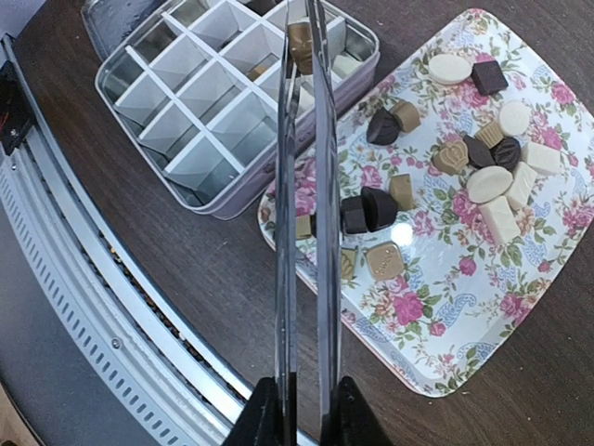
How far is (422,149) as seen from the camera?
232 mm

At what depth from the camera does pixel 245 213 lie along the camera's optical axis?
0.251 m

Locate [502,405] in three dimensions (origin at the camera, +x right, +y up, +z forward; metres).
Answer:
(0.181, -0.167, 0.210)

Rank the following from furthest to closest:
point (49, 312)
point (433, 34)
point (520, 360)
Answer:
1. point (49, 312)
2. point (433, 34)
3. point (520, 360)

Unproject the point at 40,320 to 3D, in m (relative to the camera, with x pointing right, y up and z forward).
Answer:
(-0.305, -0.116, 0.267)

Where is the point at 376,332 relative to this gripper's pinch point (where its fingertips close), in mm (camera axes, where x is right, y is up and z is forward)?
(54, -29, 130)

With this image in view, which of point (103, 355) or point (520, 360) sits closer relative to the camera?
point (520, 360)

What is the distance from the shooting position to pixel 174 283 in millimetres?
255

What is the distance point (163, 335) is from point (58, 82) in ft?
1.141

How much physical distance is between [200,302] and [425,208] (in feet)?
0.644

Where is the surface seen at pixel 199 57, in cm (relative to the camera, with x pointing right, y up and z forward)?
(-9.3, 14.7, 24.9)

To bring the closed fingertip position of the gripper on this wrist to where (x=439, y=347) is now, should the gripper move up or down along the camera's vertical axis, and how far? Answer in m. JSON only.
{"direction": "down", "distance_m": 0.046}

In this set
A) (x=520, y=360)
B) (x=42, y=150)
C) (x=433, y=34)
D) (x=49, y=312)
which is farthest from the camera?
(x=42, y=150)

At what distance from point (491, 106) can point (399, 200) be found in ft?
0.423

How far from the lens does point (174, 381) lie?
0.806 feet

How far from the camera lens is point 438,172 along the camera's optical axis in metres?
0.229

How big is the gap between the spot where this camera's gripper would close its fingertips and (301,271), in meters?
0.132

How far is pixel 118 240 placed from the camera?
0.871ft

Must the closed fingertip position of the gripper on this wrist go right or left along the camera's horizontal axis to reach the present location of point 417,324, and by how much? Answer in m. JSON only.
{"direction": "right", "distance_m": 0.087}

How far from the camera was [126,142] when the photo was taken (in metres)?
0.273

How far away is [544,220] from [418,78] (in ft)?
0.538

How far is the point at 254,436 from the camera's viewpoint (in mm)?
60

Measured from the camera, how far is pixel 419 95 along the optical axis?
0.236 metres

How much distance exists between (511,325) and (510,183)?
11.1 centimetres

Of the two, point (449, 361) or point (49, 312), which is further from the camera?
point (49, 312)

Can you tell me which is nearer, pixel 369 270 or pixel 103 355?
pixel 369 270

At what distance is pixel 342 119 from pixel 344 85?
34 mm
